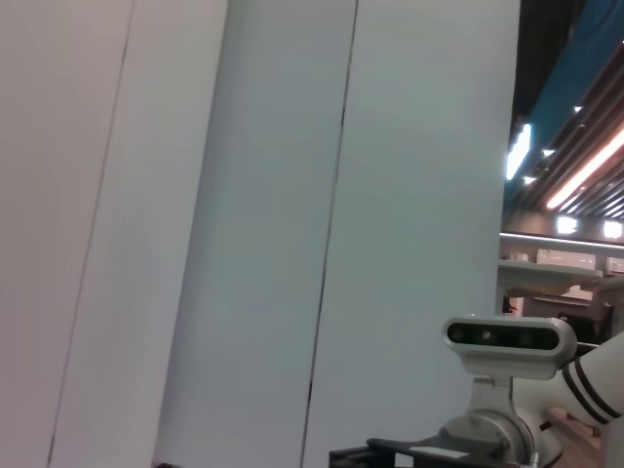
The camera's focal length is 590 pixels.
Length of the straight line joining the point at x=125, y=264 and the point at x=314, y=374?
A: 1.5 feet
B: 3.1 feet
A
Which is closer to the camera if you compare the point at x=229, y=91 and the point at x=125, y=264?
A: the point at x=229, y=91
B: the point at x=125, y=264
B
Determine whether the point at x=618, y=80 is positioned farther from the camera than the point at x=93, y=250.
A: No
B: Yes
B
